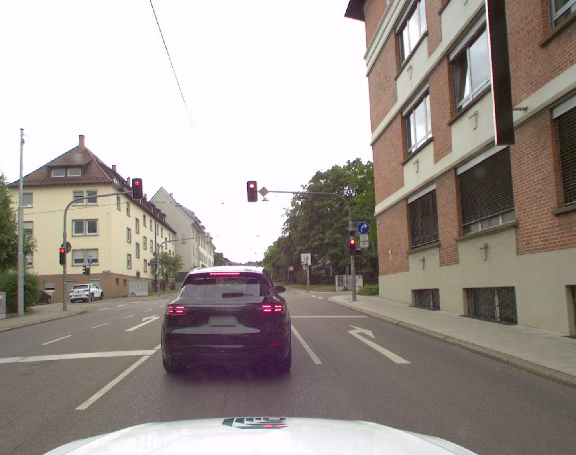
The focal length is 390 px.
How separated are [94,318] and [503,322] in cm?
1408

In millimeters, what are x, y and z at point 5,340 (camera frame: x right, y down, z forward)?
(-7787, 3041, 9673)

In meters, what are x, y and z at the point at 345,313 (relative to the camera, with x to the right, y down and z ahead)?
(2.11, 3.29, 14.90)

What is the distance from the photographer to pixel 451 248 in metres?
13.1

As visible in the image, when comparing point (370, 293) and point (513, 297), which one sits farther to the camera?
point (370, 293)

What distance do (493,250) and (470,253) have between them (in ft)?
3.51

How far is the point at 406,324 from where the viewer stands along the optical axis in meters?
10.9

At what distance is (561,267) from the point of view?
8.68 metres

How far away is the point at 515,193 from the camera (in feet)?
33.6

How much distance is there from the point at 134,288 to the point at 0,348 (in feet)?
96.8

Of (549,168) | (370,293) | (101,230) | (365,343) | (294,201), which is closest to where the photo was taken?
(365,343)

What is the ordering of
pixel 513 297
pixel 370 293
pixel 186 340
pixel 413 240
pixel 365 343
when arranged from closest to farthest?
pixel 186 340 → pixel 365 343 → pixel 513 297 → pixel 413 240 → pixel 370 293

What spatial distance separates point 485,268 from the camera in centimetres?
1126

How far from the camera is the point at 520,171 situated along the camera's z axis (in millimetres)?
10082

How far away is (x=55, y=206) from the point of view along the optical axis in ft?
119

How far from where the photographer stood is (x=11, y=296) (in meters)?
16.2

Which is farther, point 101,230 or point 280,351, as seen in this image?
point 101,230

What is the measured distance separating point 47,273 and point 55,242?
3.08 meters

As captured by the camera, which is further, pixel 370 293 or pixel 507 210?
pixel 370 293

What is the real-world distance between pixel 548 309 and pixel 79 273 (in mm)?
36898

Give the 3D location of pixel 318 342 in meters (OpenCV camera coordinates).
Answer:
(0.63, 2.52, 8.50)

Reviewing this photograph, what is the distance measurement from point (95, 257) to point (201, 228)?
130 ft

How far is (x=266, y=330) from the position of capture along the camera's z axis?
5298 mm
